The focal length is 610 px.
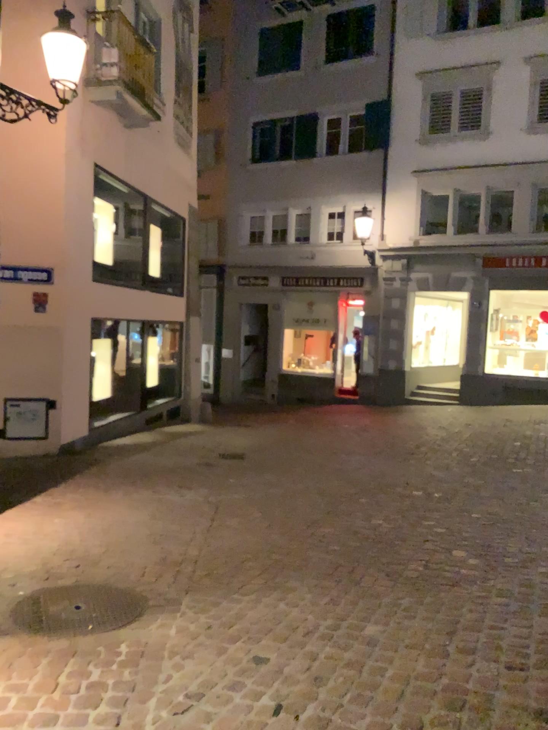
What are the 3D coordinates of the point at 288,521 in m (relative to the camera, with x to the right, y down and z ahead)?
(0.12, 1.29, 4.79)

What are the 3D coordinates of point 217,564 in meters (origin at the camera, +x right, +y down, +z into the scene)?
(-0.35, 1.31, 3.85)

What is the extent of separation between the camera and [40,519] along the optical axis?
4754 mm

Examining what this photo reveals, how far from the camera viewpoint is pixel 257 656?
2.64m

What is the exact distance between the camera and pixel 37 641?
2789 millimetres

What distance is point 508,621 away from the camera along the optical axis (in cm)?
282

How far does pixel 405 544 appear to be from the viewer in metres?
4.06

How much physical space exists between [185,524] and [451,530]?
1.99 metres

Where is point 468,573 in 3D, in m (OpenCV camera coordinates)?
(1.11, 1.23, 3.46)

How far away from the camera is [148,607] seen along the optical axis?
3.20 m

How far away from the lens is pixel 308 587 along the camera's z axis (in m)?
3.40

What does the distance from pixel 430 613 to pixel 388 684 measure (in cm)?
68

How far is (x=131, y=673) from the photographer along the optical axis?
2.54m

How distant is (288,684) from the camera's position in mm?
2414
